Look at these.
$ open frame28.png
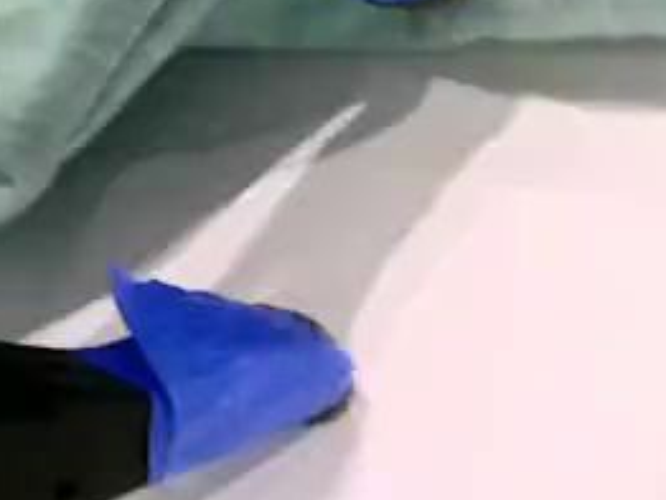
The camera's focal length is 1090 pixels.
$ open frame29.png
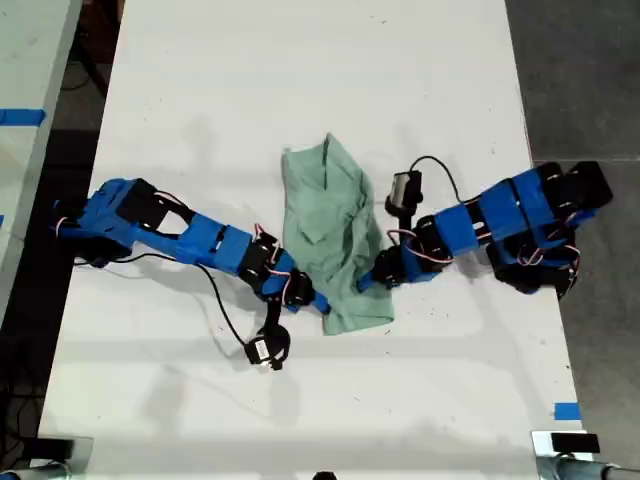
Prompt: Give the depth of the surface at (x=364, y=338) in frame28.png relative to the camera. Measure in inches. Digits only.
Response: 6.3

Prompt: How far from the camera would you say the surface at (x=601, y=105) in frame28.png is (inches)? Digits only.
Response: 6.3

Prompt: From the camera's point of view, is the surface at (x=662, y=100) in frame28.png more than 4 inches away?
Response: Yes.

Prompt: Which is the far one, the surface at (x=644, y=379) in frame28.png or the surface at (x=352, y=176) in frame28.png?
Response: surface at (x=352, y=176) in frame28.png

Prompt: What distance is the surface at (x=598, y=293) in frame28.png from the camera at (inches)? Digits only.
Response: 5.8

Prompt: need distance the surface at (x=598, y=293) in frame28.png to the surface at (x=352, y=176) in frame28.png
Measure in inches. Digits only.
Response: 1.8

